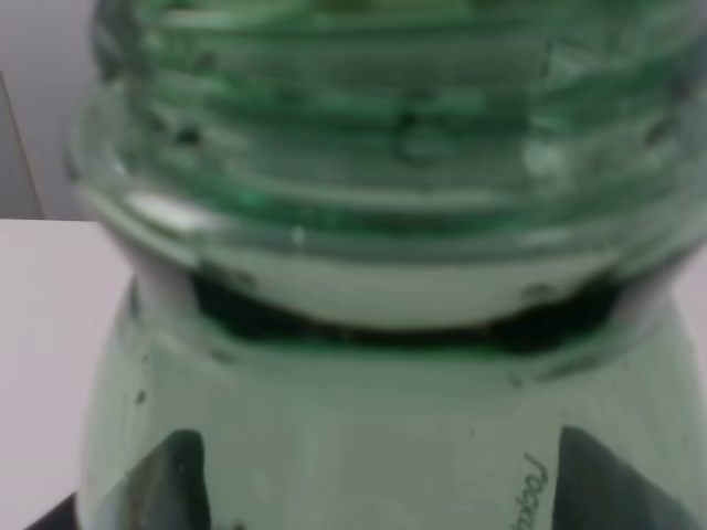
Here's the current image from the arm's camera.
- Work out which of the spot at pixel (11, 295) and the spot at pixel (45, 434) is closer to the camera. Reply in plain English.
- The closer one is the spot at pixel (45, 434).
- how far away is the spot at pixel (42, 495) from the camera in this shot
Reply in plain English.
- About 0.249 m.
- How far into the scene is the spot at pixel (94, 328), counting from the camera? Reply in plain English.
- About 0.313 m.
- How much more depth does the spot at pixel (25, 161) have than the spot at pixel (73, 404)? Reply in plain English.
- Something like 0.198 m.
- What is the distance between the spot at pixel (73, 404) and the spot at pixel (94, 328), measured point to point? Reply in plain English.
- Straight line: 0.043 m.
- How far is it from the spot at pixel (11, 295) over to the spot at pixel (25, 161)? Reply in plain English.
- Close to 0.187 m.
- What depth does the camera see the spot at pixel (55, 40) at? Reply in plain English.
- It's roughly 0.429 m from the lens.
- If you stretched a string from the spot at pixel (42, 495) straight to the spot at pixel (55, 40), how long would it be? Reply in plain English.
- Looks like 0.299 m.
